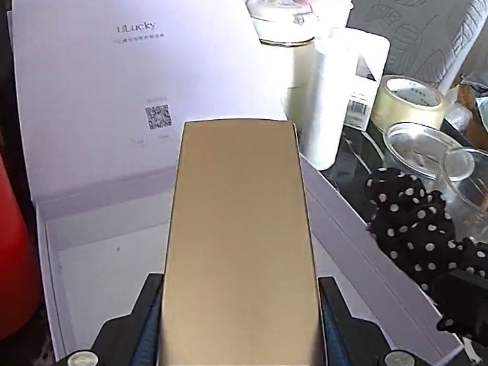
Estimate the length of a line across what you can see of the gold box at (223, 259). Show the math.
Actual size ≈ 4.3 cm
Endpoints: (167, 259), (313, 259)
Apparent size = 313 - 167 = 146 px
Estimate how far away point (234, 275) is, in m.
0.112
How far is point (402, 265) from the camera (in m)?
0.139
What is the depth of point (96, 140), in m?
0.295
